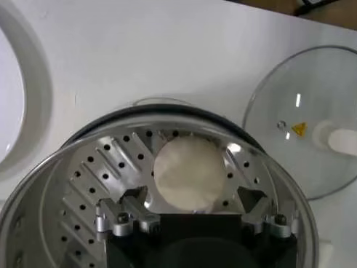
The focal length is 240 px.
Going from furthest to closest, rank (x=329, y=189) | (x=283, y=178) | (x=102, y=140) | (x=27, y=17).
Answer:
1. (x=329, y=189)
2. (x=27, y=17)
3. (x=102, y=140)
4. (x=283, y=178)

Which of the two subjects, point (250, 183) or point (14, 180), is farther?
point (14, 180)

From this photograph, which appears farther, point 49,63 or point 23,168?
point 23,168

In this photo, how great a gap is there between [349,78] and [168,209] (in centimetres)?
39.5

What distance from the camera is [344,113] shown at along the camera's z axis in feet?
1.432

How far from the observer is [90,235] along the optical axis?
0.284 meters

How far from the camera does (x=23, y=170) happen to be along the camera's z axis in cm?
40.4

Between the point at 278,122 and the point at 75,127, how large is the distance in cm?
35.4

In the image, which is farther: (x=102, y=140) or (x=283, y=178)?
(x=102, y=140)

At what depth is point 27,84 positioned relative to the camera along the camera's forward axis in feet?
1.210

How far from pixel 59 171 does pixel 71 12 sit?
23.8cm

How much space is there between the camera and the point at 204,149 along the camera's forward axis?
0.237 metres

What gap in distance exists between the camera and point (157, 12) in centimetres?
36.1

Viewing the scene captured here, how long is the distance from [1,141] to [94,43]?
0.209 meters

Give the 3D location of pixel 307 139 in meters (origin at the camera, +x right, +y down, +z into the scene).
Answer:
(0.242, 0.010, 0.439)

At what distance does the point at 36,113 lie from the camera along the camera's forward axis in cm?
38.2

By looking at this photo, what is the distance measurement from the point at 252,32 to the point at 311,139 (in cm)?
22.4

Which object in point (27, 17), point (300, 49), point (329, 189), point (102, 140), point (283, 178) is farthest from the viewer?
point (329, 189)

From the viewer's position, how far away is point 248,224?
0.152 m

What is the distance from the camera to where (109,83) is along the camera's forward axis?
38.1 centimetres

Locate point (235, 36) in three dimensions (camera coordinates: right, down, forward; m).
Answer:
(0.093, -0.157, 0.383)

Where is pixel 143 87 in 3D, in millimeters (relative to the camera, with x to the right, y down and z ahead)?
(-57, -75, 389)

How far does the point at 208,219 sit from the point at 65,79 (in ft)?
1.058
